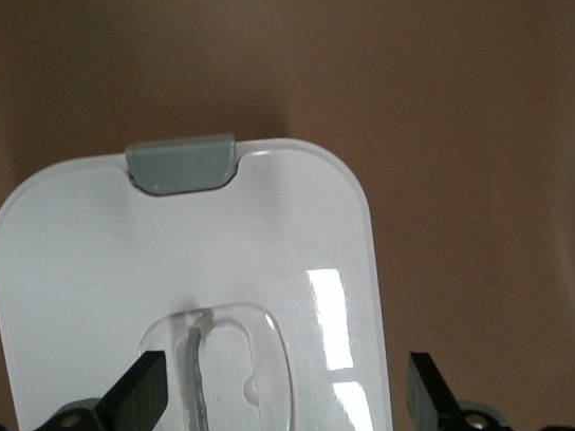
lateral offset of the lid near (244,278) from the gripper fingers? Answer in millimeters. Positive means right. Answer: -34
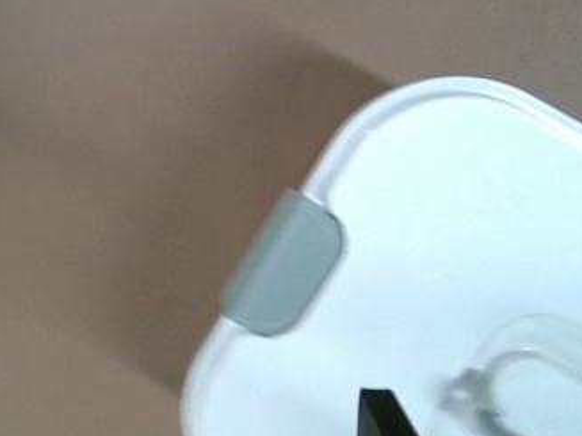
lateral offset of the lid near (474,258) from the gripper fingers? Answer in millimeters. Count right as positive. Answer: 130
